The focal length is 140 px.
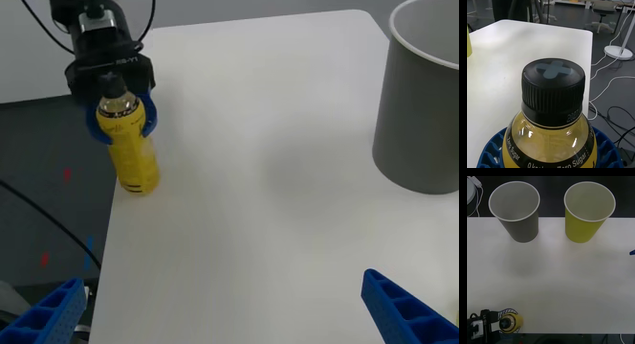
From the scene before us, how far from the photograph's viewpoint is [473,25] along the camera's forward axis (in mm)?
2989

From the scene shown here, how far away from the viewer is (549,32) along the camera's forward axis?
761 millimetres

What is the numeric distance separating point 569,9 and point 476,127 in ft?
18.732

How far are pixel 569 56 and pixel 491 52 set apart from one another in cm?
31.3

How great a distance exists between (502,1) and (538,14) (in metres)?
0.649

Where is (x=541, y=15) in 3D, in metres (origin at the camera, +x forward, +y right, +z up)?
(1.411, -0.100, 0.715)

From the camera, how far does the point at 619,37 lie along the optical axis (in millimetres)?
2988

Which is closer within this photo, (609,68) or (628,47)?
(609,68)

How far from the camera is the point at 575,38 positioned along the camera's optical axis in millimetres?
710

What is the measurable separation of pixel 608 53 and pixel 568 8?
3950 mm

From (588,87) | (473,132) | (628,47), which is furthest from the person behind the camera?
(628,47)

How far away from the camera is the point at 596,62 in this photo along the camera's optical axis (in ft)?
6.774

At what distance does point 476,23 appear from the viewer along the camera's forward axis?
3144 mm

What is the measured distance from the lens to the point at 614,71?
188.6 centimetres

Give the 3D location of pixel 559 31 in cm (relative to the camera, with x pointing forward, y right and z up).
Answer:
(78.7, 5.2, 30.7)

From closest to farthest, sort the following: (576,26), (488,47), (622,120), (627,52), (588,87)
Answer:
(588,87) → (488,47) → (622,120) → (627,52) → (576,26)

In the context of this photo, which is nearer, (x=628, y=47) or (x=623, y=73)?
(x=623, y=73)

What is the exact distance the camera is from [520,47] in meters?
0.589

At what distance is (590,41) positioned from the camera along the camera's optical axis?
0.687m

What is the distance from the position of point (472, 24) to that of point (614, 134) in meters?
3.526

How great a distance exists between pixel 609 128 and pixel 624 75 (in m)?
0.951

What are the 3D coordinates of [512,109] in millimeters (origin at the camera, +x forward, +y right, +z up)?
(321, -91, -61)
